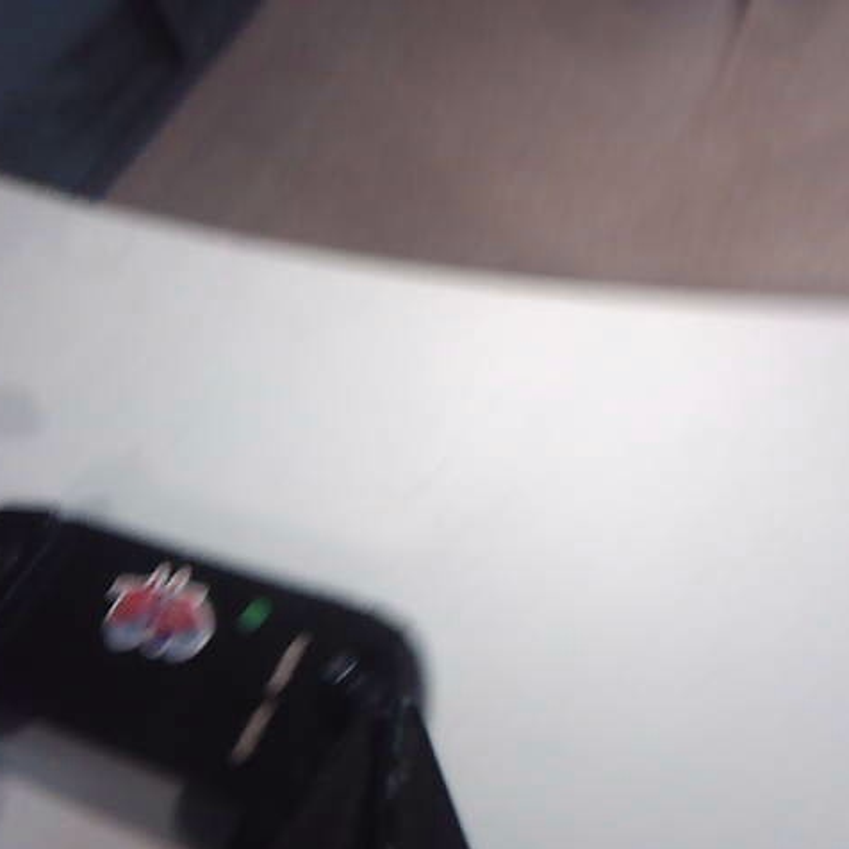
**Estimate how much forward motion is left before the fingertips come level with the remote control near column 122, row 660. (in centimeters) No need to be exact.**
15 centimetres from the fingertips.

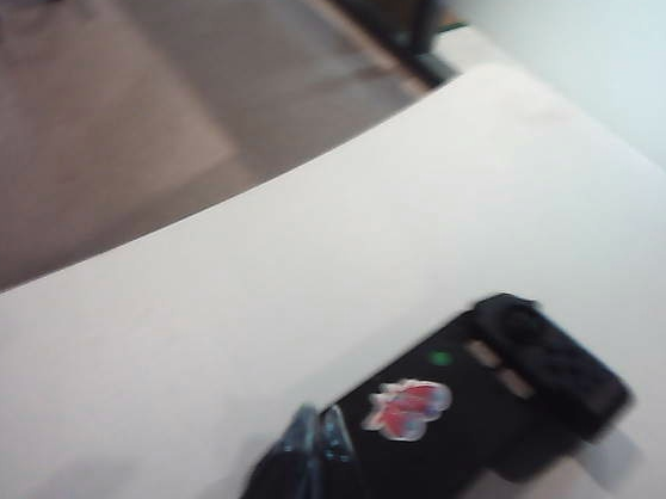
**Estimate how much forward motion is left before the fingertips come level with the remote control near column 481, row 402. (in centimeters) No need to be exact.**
16 centimetres from the fingertips.

